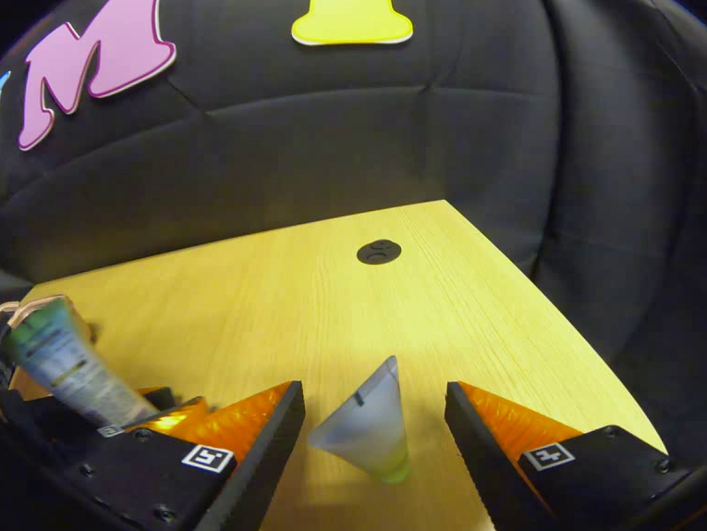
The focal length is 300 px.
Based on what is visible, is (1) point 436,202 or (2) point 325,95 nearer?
(2) point 325,95

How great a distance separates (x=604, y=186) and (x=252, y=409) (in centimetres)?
59.0

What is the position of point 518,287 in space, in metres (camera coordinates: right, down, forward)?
(0.163, 0.025, 0.261)

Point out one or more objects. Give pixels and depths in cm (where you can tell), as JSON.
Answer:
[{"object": "white tube", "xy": [367, 431]}, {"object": "yellow wooden table", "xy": [293, 305], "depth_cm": 29.7}]

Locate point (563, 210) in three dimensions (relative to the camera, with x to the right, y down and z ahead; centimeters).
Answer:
(40.6, -12.0, 46.3)

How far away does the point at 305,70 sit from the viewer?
30.7 cm

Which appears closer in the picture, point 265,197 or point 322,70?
point 322,70

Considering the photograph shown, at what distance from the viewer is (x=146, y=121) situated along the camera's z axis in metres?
0.296

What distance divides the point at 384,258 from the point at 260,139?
0.828 ft

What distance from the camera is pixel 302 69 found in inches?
12.03

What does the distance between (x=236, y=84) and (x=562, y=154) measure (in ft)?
1.835

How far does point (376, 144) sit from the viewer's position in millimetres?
399

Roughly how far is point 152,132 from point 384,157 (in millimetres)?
354

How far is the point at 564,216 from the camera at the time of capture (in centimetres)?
46.7

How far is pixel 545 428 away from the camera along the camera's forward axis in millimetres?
79

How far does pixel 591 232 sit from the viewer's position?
422 millimetres

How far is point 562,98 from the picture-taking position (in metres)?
0.353

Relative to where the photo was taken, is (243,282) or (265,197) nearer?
(243,282)
